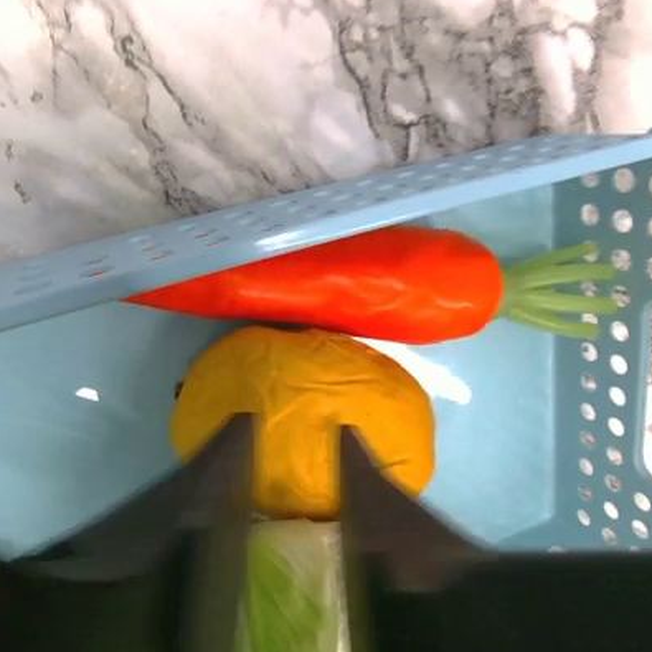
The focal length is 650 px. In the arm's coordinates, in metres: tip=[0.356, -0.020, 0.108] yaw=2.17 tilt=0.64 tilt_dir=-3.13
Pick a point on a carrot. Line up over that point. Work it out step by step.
Carrot: pixel (415, 284)
Spot straight below the gripper: (223, 355)
Offset right in the image ≈ 0.063 m
Offset up in the image ≈ 0.018 m
Image right, in the arm's axes = (cos(yaw), sin(yaw)) = (cos(2.17), sin(2.17)) = (-0.564, 0.826)
Image up, in the arm's axes = (-sin(yaw), cos(yaw)) = (-0.826, -0.564)
Move = offset right * image right + offset up * image up = 0.063 * (-0.564, 0.826) + 0.018 * (-0.826, -0.564) = (-0.050, 0.042) m
Target = tip + move = (0.356, -0.020) + (-0.050, 0.042) = (0.306, 0.022) m
Distance to move = sqrt((-0.050)^2 + 0.042^2) = 0.065 m
Lined up to begin with (within 0.02 m)? 0.065 >= 0.02, so no
